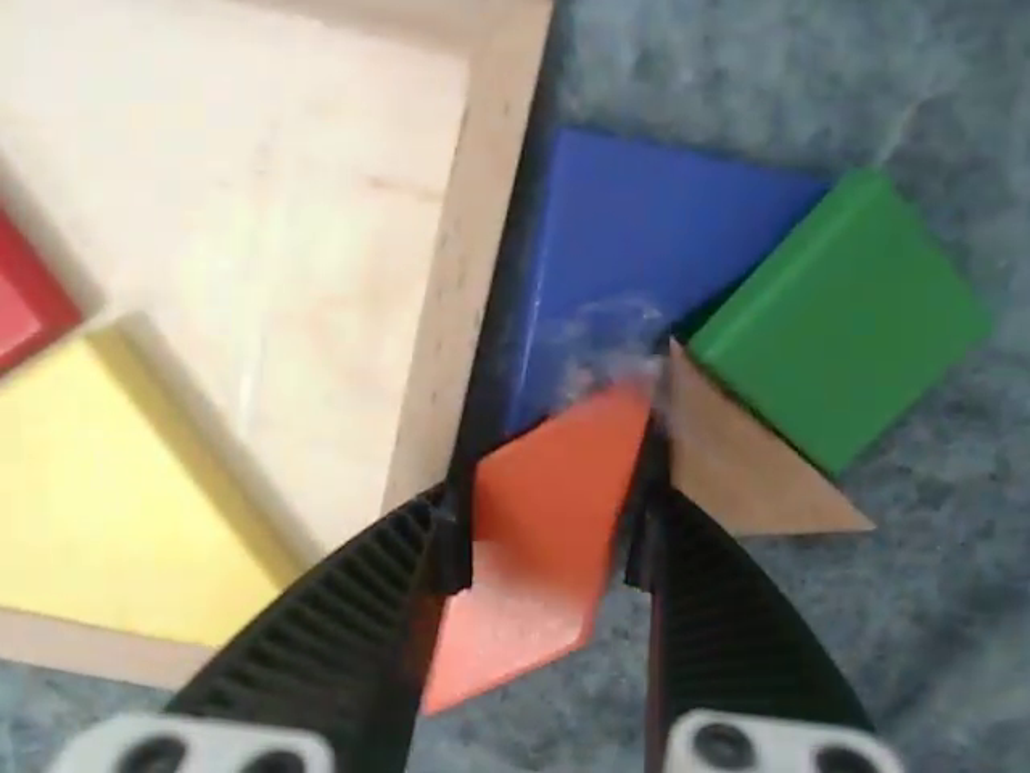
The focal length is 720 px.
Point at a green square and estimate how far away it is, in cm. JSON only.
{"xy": [837, 322], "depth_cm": 10.9}
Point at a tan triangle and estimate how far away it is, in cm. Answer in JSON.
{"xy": [749, 474], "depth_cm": 11.9}
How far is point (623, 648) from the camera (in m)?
0.134
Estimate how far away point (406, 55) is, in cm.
10.8
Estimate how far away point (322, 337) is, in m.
0.119
